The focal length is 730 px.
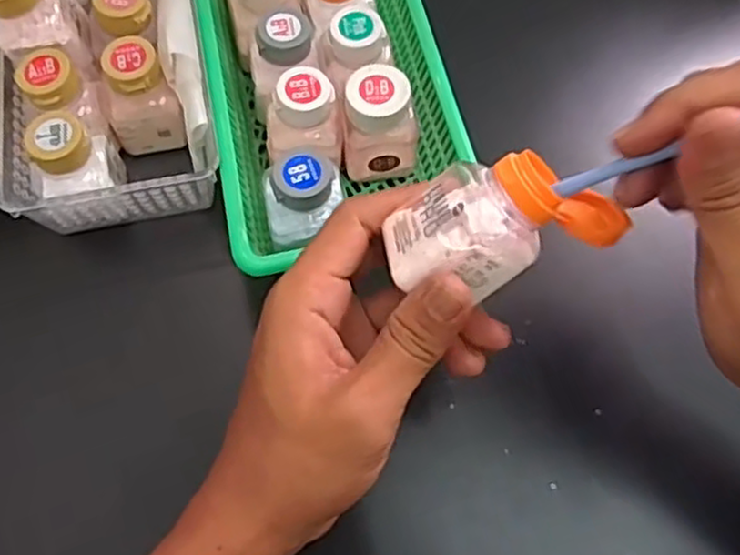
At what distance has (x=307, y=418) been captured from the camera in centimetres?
27.6

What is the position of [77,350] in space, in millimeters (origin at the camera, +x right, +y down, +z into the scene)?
(-216, 53, 537)

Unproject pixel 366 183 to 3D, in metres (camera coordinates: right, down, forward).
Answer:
(-0.003, -0.057, 0.427)

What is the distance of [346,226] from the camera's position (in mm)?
306

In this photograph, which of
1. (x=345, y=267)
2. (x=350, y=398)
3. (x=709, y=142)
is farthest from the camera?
(x=345, y=267)

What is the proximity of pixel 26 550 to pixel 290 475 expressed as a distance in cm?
31.3

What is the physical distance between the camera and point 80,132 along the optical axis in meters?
0.355

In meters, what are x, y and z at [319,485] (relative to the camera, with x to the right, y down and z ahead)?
(-0.019, 0.074, 0.275)

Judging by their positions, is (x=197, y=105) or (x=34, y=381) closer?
(x=197, y=105)

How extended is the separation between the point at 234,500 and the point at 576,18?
44.0cm

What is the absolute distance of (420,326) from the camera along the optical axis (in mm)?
279

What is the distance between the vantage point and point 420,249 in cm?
28.2

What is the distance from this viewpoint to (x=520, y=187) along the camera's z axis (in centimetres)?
27.0

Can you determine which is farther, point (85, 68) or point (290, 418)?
point (85, 68)

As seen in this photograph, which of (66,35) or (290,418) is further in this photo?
(66,35)

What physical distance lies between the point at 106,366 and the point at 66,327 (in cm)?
4.4

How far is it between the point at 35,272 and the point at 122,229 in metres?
0.133

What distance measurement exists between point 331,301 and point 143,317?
32.8cm

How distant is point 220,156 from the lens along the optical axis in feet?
1.224

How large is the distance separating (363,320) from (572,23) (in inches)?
13.80

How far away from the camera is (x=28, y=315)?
20.23 inches

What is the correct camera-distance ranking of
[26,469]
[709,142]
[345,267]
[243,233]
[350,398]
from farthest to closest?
[26,469], [243,233], [345,267], [350,398], [709,142]

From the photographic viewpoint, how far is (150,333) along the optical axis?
58.3 cm
